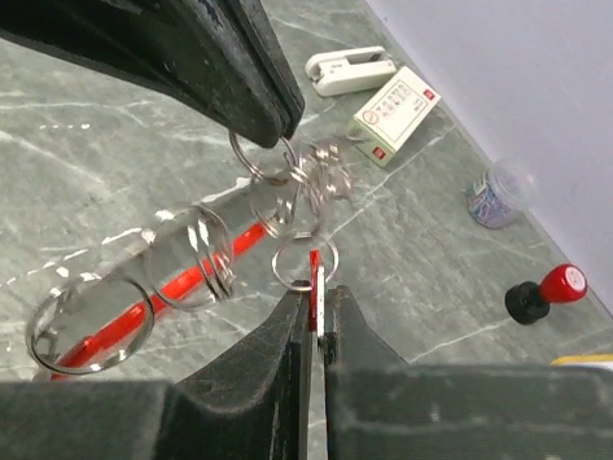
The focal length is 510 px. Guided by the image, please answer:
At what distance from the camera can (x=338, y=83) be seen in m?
0.53

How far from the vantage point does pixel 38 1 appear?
0.13 metres

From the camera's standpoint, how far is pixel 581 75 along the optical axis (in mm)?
503

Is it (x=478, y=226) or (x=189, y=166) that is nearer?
(x=189, y=166)

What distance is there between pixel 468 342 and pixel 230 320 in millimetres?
224

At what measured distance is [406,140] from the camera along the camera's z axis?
56.1 centimetres

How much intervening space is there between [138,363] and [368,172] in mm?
283

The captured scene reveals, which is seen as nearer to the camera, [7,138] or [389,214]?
[7,138]

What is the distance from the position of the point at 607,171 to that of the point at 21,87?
0.56 metres

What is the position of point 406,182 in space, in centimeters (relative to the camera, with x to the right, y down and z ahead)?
(10.5, -5.1, 53.2)

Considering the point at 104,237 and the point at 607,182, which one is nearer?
the point at 104,237

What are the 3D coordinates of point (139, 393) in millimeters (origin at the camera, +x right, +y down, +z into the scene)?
(-11, 11, 34)

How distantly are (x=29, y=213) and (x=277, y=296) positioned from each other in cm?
19.4

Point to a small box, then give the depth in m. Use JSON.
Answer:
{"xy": [395, 113], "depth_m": 0.519}

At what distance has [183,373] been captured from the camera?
367mm

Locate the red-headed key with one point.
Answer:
(316, 294)

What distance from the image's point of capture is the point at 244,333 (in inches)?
15.60

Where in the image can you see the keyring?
(249, 158)

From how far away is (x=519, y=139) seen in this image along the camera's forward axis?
585 millimetres

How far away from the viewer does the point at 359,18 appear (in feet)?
2.07
